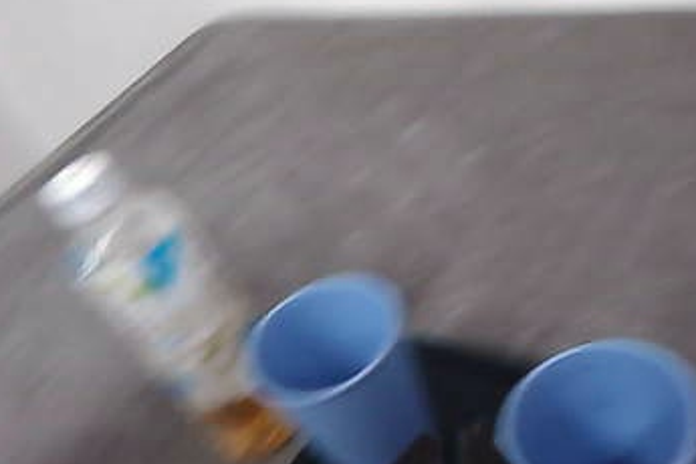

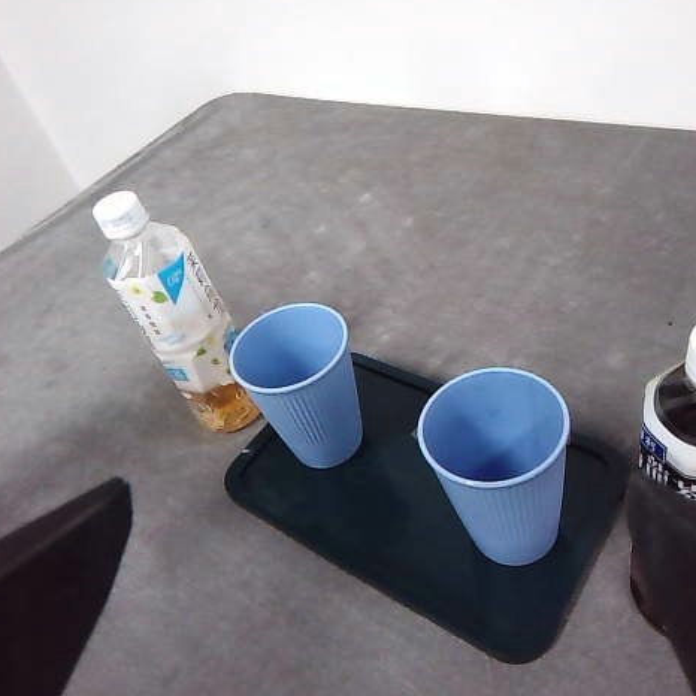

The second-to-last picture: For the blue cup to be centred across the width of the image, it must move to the left.
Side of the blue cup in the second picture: right.
